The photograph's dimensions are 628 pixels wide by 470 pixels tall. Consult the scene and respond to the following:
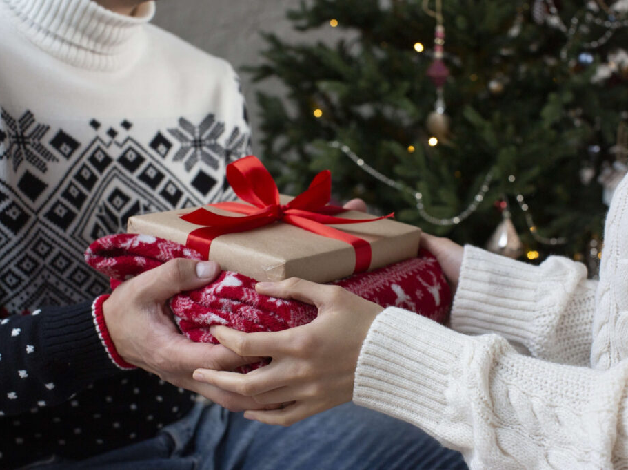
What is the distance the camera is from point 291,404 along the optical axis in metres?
0.59

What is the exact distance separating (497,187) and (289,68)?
69cm

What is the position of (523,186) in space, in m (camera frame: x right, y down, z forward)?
(0.53, -0.12, 1.42)

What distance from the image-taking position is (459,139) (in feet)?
4.89

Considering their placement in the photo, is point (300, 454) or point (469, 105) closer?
point (300, 454)

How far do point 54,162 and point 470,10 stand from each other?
3.56ft

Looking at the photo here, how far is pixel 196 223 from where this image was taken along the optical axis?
0.64 metres

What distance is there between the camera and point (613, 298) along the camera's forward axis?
583mm

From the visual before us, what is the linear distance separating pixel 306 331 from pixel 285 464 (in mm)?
342

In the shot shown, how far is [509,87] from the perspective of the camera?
1551mm

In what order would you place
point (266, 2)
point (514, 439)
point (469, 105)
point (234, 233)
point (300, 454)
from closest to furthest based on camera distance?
point (514, 439), point (234, 233), point (300, 454), point (469, 105), point (266, 2)

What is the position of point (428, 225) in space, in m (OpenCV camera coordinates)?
(0.30, -0.03, 1.51)

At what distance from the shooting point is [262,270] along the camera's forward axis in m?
0.57

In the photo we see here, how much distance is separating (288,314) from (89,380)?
30 centimetres

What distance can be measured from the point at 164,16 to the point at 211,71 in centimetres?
132

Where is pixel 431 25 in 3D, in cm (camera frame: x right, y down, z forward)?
(32, -57, 155)

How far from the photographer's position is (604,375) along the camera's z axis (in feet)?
1.71

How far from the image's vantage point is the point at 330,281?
630 mm

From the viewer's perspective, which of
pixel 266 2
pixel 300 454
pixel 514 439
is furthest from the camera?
pixel 266 2

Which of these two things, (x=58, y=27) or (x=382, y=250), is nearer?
(x=382, y=250)

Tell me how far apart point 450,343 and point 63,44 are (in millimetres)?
689

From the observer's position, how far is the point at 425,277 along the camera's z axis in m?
0.72
